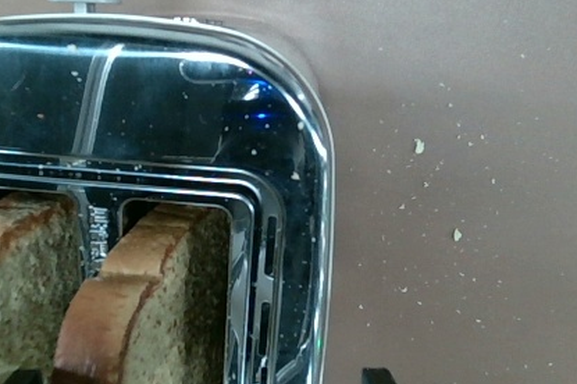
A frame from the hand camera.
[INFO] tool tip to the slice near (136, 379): 21 mm
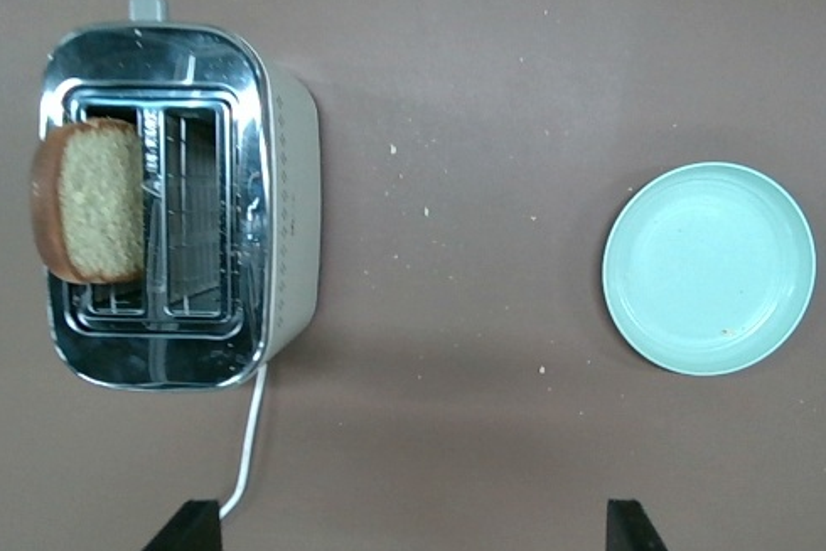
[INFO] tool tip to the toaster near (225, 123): 338 mm
